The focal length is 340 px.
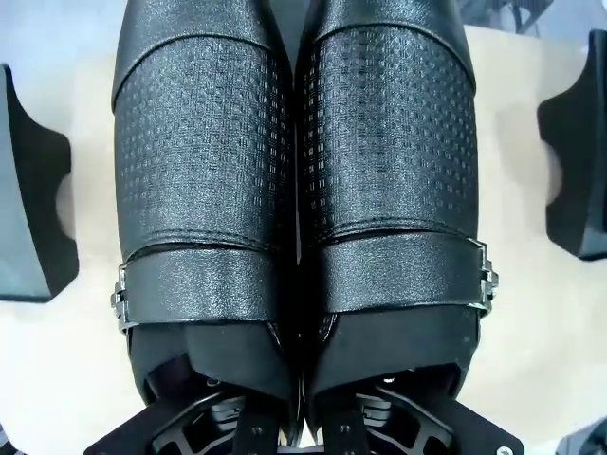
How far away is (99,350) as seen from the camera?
35.3 centimetres

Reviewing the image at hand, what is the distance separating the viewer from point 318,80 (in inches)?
4.12

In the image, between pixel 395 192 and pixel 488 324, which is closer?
pixel 395 192

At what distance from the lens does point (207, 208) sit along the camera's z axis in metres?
0.094

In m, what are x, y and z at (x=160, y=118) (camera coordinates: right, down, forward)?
(-0.043, -0.035, 0.094)

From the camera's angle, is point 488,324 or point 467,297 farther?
point 488,324

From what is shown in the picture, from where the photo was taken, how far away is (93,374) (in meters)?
0.357

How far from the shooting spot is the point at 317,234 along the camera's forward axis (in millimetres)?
107

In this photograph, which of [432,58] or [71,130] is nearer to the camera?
[432,58]

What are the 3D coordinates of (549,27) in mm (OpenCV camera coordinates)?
(1090, -907, 1036)

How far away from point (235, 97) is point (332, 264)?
0.190 ft

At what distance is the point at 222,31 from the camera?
9.4cm

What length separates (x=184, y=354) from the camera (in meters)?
0.091

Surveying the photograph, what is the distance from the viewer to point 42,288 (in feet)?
0.926

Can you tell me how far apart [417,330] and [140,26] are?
134 millimetres

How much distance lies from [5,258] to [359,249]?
381 millimetres

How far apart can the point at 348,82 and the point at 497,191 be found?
31.4 cm

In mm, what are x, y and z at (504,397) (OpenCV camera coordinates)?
(266, 218, 364)

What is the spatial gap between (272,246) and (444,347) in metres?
0.060

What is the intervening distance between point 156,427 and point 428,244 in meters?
0.092

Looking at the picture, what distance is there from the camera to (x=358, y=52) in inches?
3.88
